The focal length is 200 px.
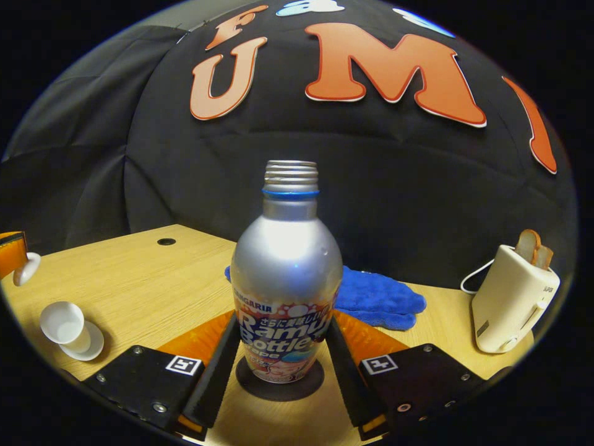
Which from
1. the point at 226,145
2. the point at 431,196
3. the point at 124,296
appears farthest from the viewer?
the point at 226,145

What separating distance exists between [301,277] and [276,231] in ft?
0.084

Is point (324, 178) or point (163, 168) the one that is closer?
point (324, 178)

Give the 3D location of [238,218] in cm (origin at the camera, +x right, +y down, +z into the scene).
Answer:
(-14.0, -1.3, 46.5)

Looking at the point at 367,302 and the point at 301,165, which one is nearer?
the point at 301,165

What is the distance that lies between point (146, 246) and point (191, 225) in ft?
0.552

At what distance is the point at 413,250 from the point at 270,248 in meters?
0.334

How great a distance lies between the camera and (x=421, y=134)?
9.96 inches

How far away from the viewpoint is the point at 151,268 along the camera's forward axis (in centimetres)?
30.2

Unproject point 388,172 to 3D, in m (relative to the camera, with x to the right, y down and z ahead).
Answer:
(0.152, -0.094, 0.296)

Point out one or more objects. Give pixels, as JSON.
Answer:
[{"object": "coaster", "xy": [281, 393]}, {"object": "water bottle", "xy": [285, 290]}]

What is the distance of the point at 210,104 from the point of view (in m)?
0.382

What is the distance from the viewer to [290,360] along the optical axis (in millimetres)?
101

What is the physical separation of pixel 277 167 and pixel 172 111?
2.027 feet

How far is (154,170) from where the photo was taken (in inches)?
20.16

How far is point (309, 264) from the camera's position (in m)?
0.086

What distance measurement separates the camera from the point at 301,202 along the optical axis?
0.292ft

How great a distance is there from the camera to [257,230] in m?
0.093
